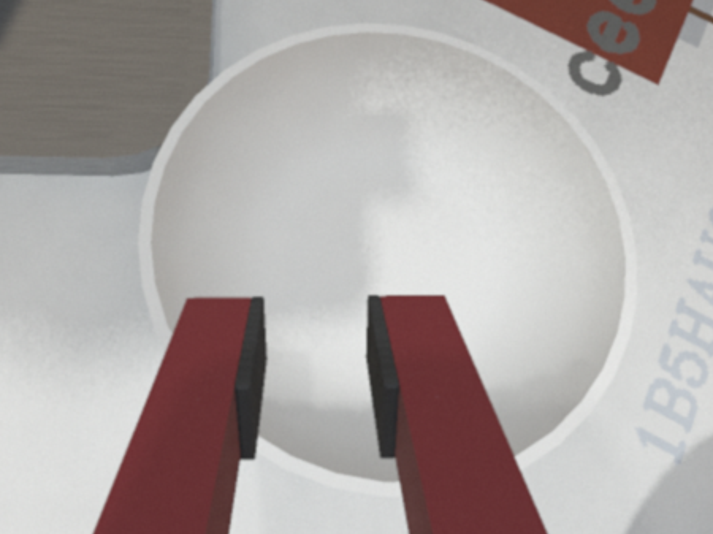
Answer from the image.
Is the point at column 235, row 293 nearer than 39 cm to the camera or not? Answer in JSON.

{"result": true}

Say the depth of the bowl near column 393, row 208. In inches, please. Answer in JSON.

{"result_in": 7.1}

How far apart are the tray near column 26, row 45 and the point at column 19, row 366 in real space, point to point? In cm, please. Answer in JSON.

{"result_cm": 10.0}

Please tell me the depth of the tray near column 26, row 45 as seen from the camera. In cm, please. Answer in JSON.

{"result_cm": 17.9}

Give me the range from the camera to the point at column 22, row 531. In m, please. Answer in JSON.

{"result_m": 0.141}

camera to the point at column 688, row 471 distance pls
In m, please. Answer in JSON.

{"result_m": 0.172}

